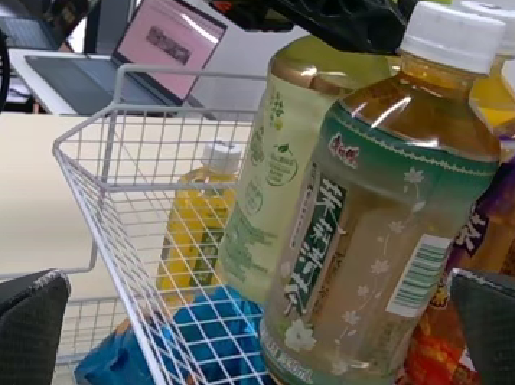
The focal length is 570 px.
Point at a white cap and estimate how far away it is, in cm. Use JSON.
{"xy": [445, 36], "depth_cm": 17.8}
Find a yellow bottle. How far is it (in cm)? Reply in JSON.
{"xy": [198, 217], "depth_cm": 42.4}
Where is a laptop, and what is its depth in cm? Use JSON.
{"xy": [163, 45], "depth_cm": 133.6}
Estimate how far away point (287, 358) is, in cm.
22.5
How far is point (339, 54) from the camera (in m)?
0.23
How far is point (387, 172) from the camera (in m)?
0.18
